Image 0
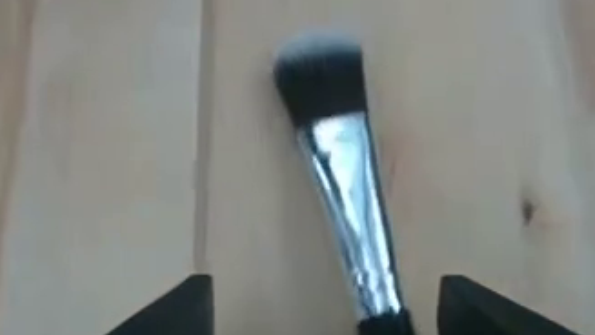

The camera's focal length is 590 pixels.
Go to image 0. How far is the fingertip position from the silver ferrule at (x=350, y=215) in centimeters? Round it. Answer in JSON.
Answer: {"result_cm": 3}
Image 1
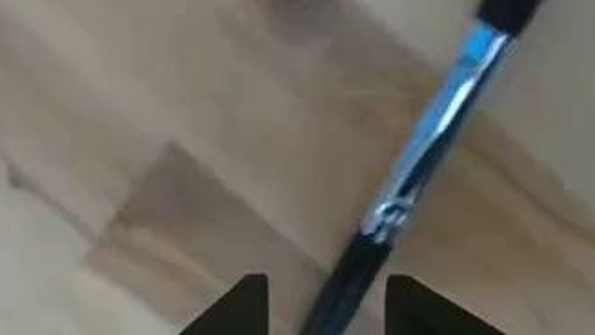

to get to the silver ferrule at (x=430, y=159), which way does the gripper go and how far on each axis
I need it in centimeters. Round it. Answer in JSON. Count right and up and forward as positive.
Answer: {"right_cm": 2, "up_cm": 3, "forward_cm": 1}
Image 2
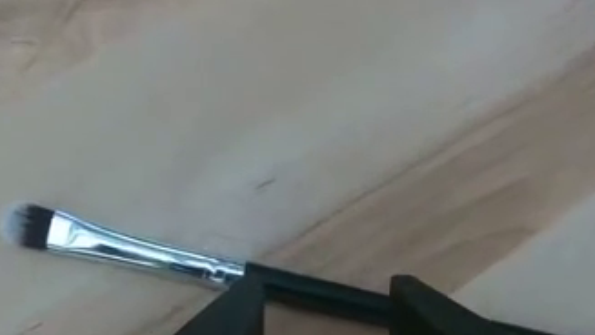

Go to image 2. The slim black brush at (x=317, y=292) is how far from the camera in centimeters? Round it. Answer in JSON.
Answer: {"result_cm": 12}
